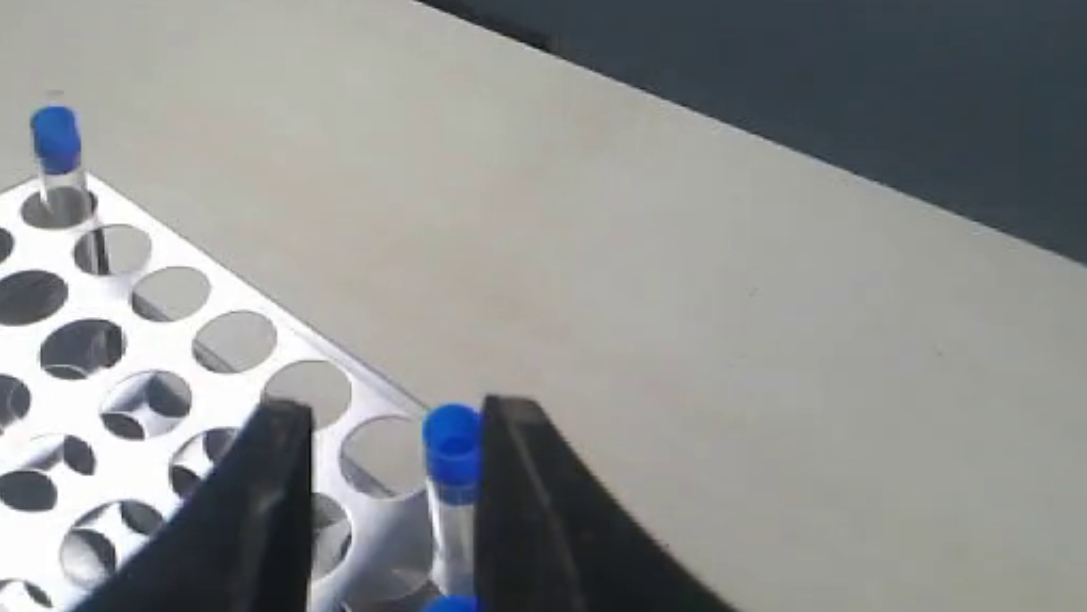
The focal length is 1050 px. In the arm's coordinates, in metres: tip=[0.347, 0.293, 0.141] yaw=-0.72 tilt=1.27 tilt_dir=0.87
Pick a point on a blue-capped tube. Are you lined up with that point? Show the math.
Blue-capped tube: pixel (455, 423)
Spot straight below the gripper: below the image
Error right in the image ≈ 0.009 m
Error up in the image ≈ 0.045 m
Image right, in the arm's axes = (cos(yaw), sin(yaw)) = (cos(-0.72), sin(-0.72)) = (0.752, -0.659)
Image up, in the arm's axes = (-sin(yaw), cos(yaw)) = (0.659, 0.752)
Move = error right * image right + error up * image up = 0.009 * (0.752, -0.659) + 0.045 * (0.659, 0.752) = (0.036, 0.028) m
New position = tip + move = (0.347, 0.293) + (0.036, 0.028) = (0.383, 0.321) m
Distance to move = sqrt(0.036^2 + 0.028^2) = 0.046 m
Lined up (within 0.02 m)? 0.046 >= 0.02, so no
